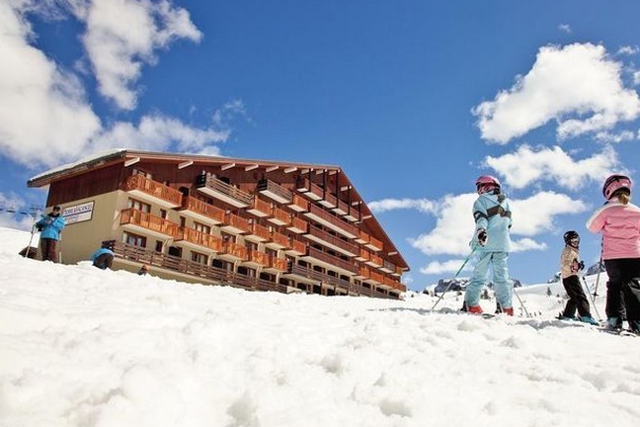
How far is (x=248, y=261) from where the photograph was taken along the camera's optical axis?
31.6 metres

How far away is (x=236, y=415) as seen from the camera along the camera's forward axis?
2716 mm

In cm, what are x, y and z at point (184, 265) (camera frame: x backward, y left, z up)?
(-2682, 753, -287)

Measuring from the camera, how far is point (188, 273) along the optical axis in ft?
88.4

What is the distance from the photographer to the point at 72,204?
87.8ft

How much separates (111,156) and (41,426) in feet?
77.2

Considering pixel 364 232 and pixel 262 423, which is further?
pixel 364 232

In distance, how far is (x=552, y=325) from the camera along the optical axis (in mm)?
6005

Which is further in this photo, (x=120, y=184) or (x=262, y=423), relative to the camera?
(x=120, y=184)

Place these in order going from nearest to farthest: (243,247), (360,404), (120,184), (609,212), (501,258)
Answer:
(360,404), (609,212), (501,258), (120,184), (243,247)

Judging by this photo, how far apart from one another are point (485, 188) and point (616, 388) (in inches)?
209

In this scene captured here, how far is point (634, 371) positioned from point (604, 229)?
3.52 meters

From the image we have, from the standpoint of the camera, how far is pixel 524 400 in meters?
2.93

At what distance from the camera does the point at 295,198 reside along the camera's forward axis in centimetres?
3685

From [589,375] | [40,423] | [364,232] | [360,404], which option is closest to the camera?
[40,423]

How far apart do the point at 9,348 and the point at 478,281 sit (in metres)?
6.57

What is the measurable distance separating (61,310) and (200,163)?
2567 centimetres

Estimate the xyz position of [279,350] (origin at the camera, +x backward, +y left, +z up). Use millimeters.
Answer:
(-3821, 324, -1081)

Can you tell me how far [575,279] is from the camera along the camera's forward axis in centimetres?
818

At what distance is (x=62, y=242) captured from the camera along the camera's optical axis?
85.2ft

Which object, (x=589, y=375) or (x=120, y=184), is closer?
(x=589, y=375)

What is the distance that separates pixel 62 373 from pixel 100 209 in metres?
24.2

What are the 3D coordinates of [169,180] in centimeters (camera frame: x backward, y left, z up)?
(-2777, 864, 190)
